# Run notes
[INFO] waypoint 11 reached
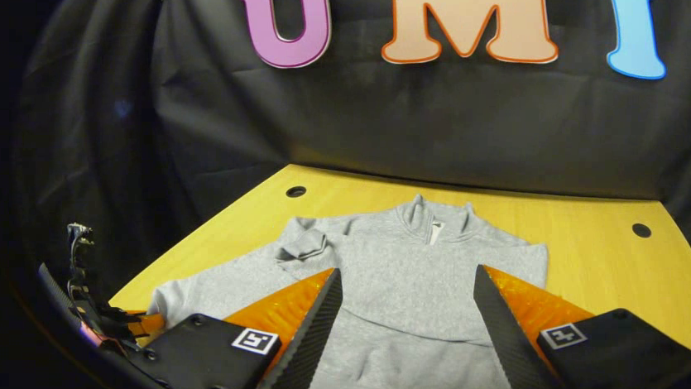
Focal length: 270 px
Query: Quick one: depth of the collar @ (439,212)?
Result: approx. 51.7 cm
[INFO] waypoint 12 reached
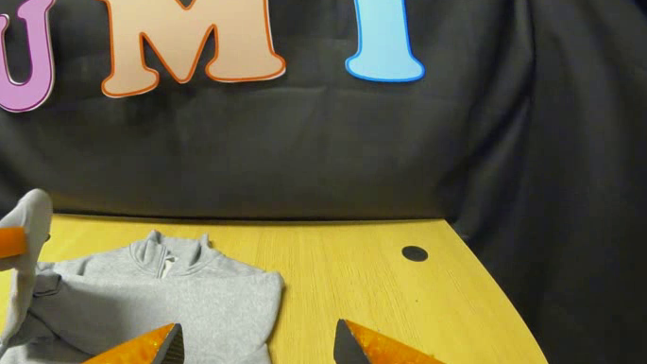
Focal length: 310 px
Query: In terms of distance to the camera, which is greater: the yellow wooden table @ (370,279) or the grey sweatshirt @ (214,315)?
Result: the yellow wooden table
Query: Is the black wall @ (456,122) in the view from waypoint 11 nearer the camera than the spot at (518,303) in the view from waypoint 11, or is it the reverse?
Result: the spot at (518,303) in the view from waypoint 11
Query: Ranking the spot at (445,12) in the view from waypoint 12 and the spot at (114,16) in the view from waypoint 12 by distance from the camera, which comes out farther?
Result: the spot at (445,12) in the view from waypoint 12
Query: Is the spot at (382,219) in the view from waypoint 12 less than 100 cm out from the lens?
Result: yes
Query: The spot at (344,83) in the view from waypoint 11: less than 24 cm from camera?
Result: no
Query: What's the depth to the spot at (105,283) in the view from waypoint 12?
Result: approx. 36.5 cm
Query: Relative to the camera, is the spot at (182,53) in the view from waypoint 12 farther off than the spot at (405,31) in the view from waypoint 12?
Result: no
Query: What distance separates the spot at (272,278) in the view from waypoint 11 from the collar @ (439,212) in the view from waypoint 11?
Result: approx. 35.4 cm
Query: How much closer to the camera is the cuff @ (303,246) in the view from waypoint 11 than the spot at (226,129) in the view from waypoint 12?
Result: 7.2 cm
